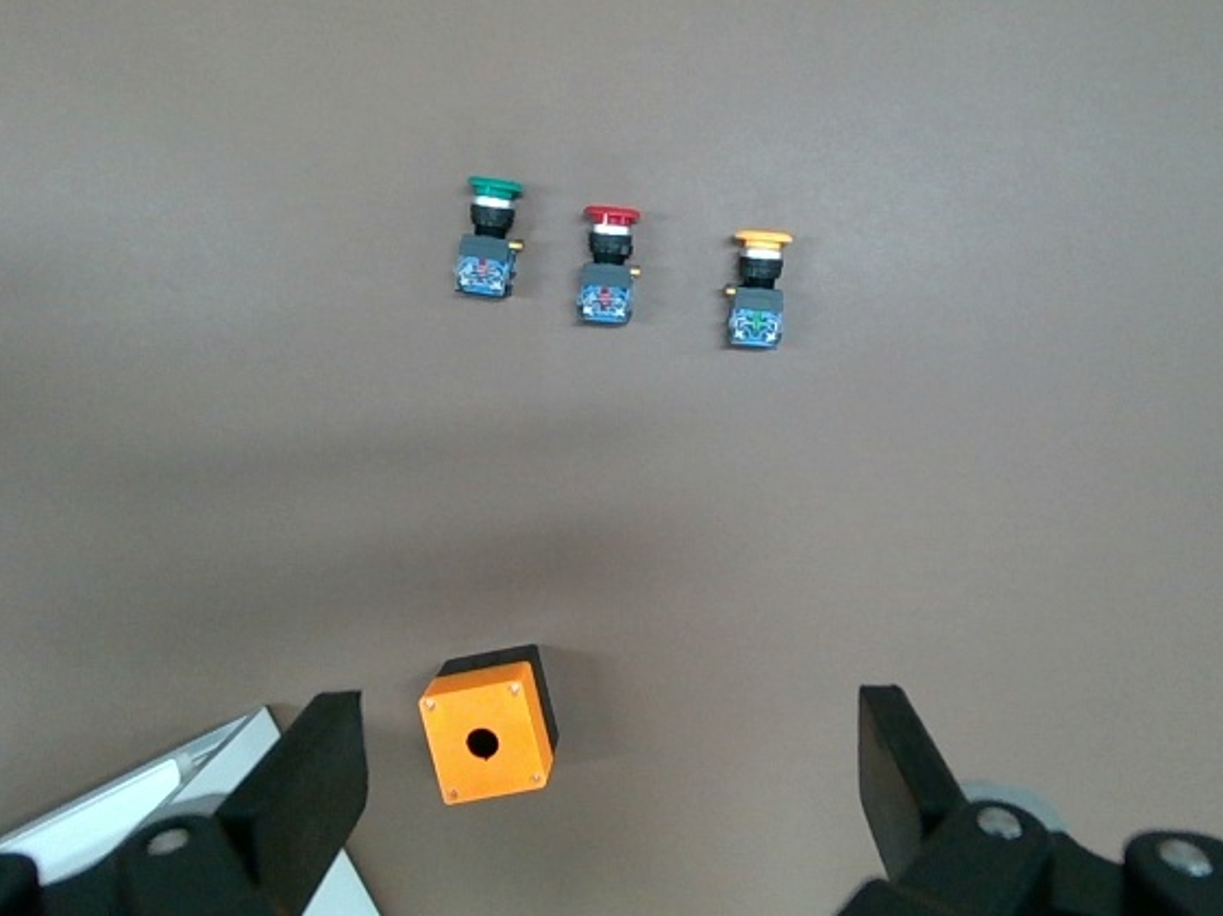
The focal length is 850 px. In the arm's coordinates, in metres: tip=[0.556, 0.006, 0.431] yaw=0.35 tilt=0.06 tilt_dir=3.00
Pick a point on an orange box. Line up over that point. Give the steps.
Orange box: pixel (484, 710)
Spot straight below the gripper: (676, 426)
Gap right in the picture ≈ -0.128 m
Gap up in the picture ≈ -0.181 m
Picture right, in the arm's axes = (cos(yaw), sin(yaw)) = (cos(0.35), sin(0.35)) = (0.939, 0.343)
Picture up, in the arm's axes = (-sin(yaw), cos(yaw)) = (-0.343, 0.939)
Move = gap right * picture right + gap up * picture up = -0.128 * (0.939, 0.343) + (-0.181) * (-0.343, 0.939) = (-0.058, -0.214) m
Target = tip + move = (0.556, 0.006) + (-0.058, -0.214) = (0.498, -0.208) m
Distance to move = sqrt((-0.058)^2 + (-0.214)^2) = 0.222 m
Already lined up (within 0.02 m)? 0.222 >= 0.02, so no
